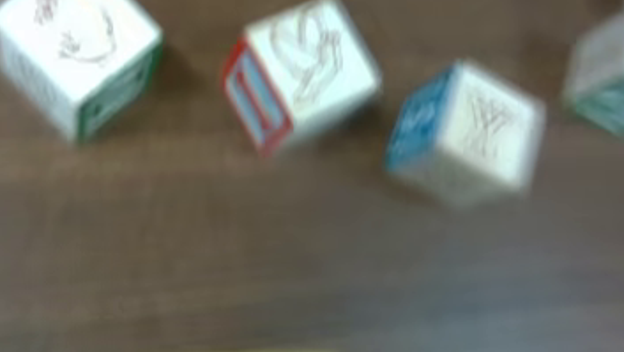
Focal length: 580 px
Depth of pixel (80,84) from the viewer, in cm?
In camera coordinates, pixel (80,84) has a depth of 13.1 cm.
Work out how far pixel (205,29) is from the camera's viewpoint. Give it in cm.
Judging by eye, pixel (205,29) is 18.2 cm from the camera.
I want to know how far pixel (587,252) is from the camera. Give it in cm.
Pixel (587,252) sits 21.9 cm from the camera.
